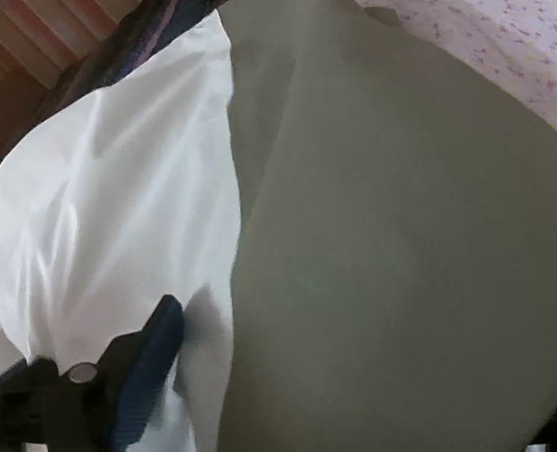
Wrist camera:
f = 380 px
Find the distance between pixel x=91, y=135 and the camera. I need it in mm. 216 millimetres
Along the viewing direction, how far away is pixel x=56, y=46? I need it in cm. 274.5 centimetres
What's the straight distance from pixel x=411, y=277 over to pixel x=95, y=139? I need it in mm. 206 millimetres
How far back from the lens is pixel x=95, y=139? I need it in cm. 21.3 centimetres
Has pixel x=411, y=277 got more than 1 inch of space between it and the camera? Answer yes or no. yes
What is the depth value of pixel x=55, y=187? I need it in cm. 22.8 centimetres
